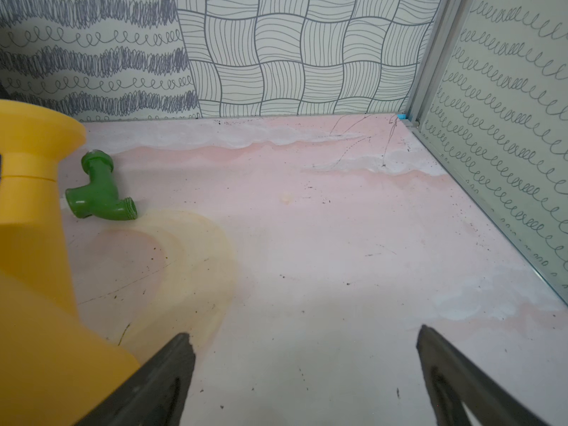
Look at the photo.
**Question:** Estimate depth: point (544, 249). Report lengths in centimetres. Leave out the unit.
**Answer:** 26.0

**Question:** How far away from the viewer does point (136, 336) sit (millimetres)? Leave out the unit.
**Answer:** 177

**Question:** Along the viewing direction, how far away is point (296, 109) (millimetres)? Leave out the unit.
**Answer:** 432

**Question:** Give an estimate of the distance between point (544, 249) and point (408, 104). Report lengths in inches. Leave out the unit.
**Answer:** 12.1

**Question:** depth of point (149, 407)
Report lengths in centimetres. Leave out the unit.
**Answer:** 7.6

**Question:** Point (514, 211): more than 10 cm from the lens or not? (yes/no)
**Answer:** Yes.

